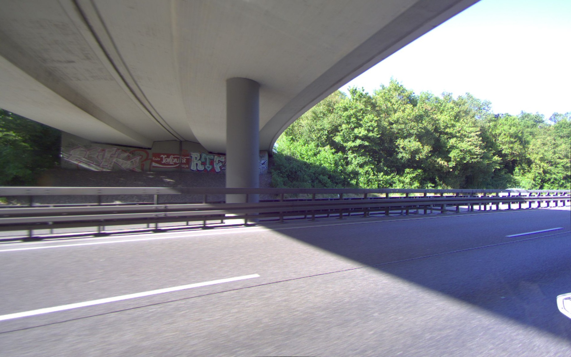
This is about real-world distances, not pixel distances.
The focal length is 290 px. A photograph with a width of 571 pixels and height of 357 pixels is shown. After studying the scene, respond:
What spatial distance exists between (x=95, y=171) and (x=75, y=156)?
2360 mm

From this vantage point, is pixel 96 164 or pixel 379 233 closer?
pixel 379 233

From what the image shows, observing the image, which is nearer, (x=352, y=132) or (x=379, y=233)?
(x=379, y=233)

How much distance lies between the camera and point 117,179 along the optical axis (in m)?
24.8

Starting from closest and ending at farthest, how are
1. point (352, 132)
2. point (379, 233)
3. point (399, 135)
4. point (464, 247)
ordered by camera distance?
1. point (464, 247)
2. point (379, 233)
3. point (352, 132)
4. point (399, 135)

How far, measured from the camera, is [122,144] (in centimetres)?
2713

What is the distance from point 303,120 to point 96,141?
22.9m

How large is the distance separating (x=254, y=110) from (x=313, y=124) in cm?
2762

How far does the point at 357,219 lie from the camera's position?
10759 mm

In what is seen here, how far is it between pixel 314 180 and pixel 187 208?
25140 millimetres

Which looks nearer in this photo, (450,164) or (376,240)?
(376,240)

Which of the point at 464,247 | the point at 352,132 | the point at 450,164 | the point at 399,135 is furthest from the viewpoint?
the point at 450,164

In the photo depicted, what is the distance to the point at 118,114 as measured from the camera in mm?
19463

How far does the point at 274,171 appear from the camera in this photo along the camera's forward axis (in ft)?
99.1

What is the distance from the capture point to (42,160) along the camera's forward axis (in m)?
24.7

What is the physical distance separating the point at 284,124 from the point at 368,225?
47.1 feet

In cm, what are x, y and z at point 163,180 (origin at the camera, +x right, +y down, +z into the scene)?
(-1131, -4, 2665)

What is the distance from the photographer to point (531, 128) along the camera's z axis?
67413mm

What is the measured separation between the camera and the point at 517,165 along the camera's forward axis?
175 ft

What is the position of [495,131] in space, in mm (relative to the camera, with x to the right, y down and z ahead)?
(36447, -8255, 51423)

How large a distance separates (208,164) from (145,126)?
333 inches

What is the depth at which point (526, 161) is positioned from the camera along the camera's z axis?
54279 mm

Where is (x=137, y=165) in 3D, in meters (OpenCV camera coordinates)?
(-14.20, -1.35, 27.77)
